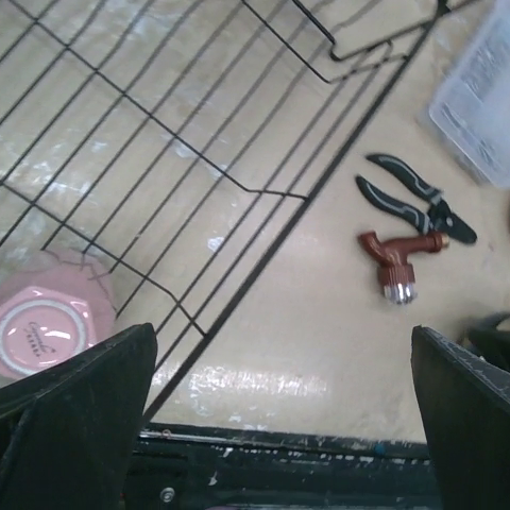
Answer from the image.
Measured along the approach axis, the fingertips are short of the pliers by 30cm.
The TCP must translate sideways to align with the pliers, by 16cm right.
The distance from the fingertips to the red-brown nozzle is 36cm.
